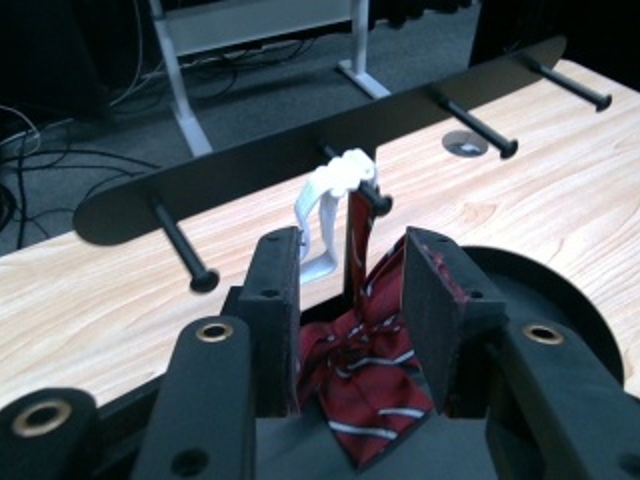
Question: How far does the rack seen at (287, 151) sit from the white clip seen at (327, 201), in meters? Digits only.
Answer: 0.025

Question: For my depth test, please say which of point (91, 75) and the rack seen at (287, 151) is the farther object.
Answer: point (91, 75)

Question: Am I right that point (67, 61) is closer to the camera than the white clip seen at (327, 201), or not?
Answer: no

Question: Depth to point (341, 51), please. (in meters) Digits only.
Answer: 2.036

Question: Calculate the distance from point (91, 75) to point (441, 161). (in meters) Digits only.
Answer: 1.271

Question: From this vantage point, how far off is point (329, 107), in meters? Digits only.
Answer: 1.718

